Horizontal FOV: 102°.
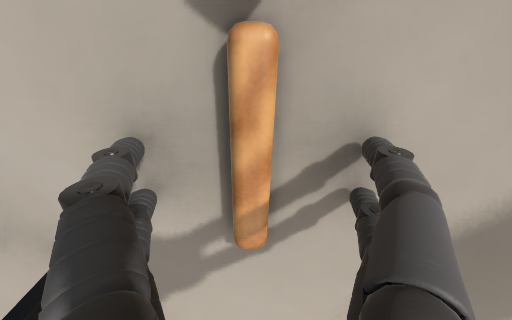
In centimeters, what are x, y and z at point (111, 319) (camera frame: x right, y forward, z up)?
(-2.5, 3.6, -2.8)

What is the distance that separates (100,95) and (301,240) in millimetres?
180

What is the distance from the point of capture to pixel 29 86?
12.1cm

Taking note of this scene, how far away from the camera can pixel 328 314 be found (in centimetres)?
23.3

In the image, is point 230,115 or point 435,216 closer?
point 435,216

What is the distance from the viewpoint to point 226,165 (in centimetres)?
14.6

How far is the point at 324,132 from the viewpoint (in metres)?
0.137

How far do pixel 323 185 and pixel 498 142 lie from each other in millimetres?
121

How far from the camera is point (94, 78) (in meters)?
0.120

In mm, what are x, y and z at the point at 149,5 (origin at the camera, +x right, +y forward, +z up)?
(-54, 105, 78)

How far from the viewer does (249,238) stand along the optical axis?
0.495 ft

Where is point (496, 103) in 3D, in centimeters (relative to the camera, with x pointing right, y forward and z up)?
(15.1, 13.1, 3.6)

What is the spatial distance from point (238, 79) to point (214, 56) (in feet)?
0.085

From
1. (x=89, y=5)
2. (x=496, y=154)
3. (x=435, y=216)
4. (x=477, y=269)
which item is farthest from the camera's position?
(x=477, y=269)

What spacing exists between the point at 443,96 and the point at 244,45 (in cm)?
12.6

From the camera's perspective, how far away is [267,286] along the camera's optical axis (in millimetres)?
208

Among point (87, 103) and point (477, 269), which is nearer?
point (87, 103)

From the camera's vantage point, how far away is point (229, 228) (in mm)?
173

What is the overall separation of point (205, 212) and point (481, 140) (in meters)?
0.203

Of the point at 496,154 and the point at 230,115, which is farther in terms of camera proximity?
the point at 496,154

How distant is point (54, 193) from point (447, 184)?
294 millimetres

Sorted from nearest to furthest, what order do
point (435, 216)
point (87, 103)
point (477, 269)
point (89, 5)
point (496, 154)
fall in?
point (435, 216) < point (89, 5) < point (87, 103) < point (496, 154) < point (477, 269)

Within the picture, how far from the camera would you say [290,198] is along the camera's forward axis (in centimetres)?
16.0
